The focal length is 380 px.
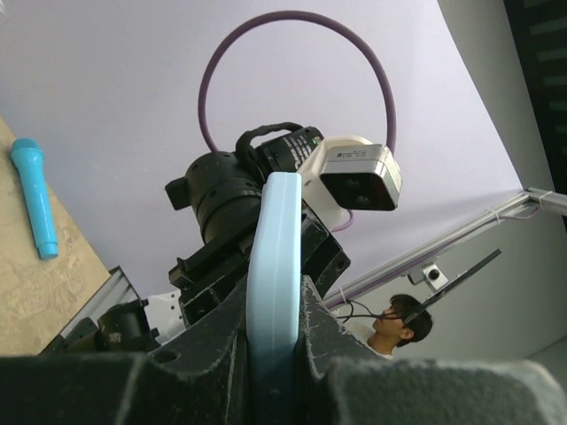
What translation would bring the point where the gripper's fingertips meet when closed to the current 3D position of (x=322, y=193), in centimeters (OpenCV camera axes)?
(2.8, -3.8, 10.1)

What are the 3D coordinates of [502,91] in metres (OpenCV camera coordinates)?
(1.289, -0.710, 2.174)

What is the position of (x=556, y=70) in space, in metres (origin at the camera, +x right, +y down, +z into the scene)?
(1.538, -0.799, 2.062)

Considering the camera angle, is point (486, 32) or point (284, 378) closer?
point (284, 378)

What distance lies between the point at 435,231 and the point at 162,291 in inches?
25.74

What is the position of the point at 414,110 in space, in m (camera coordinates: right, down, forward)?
(0.292, -0.228, 0.837)

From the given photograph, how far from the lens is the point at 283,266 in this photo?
0.090 meters

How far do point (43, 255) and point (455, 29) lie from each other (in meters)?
2.237

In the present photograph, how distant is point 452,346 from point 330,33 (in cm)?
256.1

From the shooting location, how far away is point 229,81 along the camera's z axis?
30.78 inches

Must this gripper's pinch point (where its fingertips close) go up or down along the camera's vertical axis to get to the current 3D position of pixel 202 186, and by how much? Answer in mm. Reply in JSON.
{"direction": "up", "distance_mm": 46}

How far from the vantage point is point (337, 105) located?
2.681ft

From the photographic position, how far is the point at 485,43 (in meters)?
2.103

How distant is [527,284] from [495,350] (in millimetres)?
541

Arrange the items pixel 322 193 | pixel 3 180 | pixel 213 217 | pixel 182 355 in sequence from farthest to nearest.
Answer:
pixel 3 180, pixel 213 217, pixel 322 193, pixel 182 355

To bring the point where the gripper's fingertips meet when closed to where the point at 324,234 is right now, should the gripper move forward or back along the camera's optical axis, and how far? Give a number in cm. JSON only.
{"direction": "forward", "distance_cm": 8.5}

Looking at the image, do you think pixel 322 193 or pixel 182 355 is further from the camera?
pixel 322 193

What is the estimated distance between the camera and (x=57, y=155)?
2.547 ft

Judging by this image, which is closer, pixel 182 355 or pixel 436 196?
pixel 182 355

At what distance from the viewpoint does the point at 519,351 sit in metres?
2.749

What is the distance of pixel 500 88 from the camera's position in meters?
2.168

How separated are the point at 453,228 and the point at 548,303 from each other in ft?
8.032

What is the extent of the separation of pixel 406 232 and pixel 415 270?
9.2 centimetres

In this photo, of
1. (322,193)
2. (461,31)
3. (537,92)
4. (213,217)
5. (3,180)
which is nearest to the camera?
(322,193)

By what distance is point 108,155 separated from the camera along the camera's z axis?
2.582 ft

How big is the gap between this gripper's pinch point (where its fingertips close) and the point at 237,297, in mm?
37

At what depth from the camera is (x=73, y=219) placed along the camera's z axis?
2.646ft
